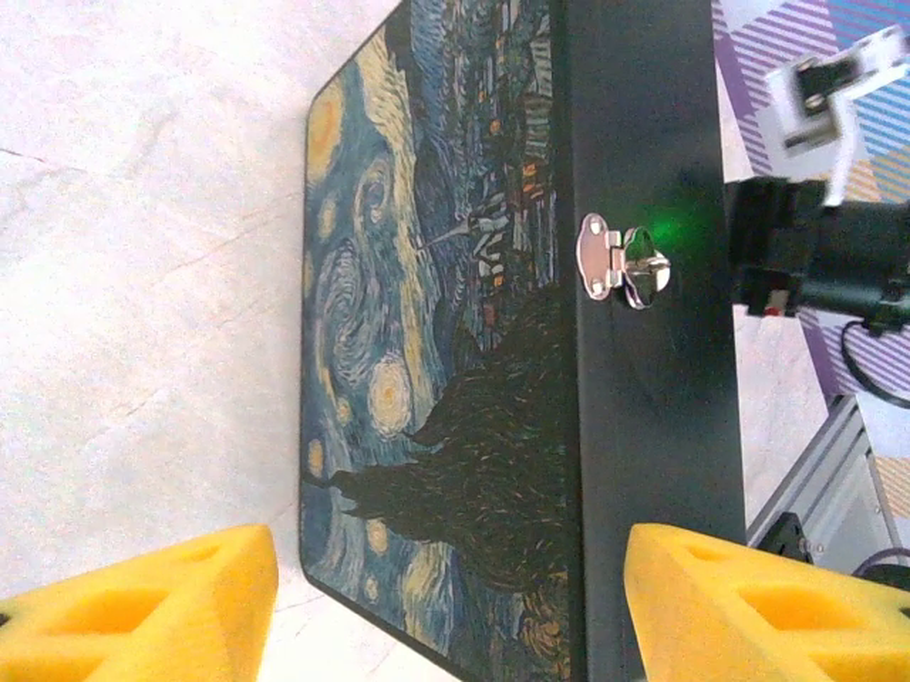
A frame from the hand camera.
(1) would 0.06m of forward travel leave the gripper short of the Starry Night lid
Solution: yes
